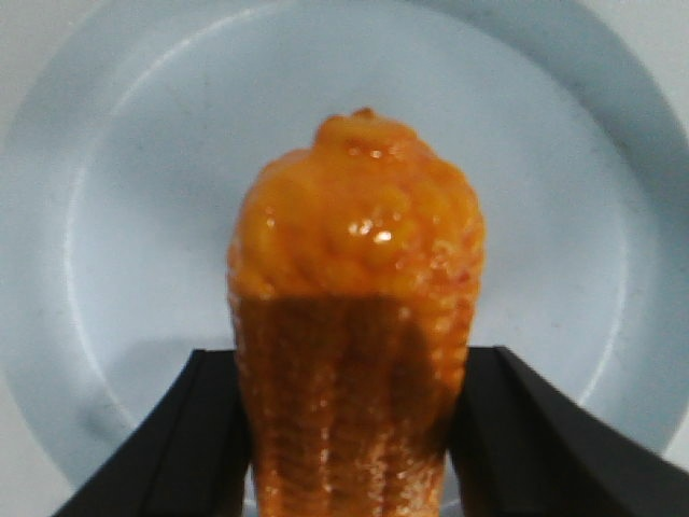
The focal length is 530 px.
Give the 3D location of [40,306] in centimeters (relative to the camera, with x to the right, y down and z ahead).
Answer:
(-8.4, 1.7, 14.9)

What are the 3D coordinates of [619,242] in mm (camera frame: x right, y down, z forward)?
(72, -1, 139)

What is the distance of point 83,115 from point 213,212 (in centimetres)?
4.2

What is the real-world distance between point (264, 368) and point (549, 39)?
4.02 inches

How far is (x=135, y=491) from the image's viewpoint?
74 mm

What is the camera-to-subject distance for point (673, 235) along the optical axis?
0.136 metres

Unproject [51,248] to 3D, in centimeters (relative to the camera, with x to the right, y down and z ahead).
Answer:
(-7.9, 0.1, 14.6)

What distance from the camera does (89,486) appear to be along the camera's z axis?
75mm

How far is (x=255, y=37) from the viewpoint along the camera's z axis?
5.15 inches

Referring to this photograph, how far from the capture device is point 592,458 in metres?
0.075

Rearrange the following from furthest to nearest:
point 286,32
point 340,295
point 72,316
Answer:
point 72,316 → point 286,32 → point 340,295

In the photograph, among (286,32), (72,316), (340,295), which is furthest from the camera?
(72,316)

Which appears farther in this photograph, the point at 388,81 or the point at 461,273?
the point at 388,81

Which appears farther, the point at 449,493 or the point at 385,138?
the point at 449,493

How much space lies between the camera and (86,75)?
14.0 cm

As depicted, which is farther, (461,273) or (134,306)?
(134,306)

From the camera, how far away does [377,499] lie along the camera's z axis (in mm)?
100

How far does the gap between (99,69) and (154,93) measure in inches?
0.62

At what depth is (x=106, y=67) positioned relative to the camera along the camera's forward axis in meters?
0.138

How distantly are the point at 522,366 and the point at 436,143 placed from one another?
0.061 m

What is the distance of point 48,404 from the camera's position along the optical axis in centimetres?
15.5

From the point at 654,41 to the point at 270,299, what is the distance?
0.112 meters
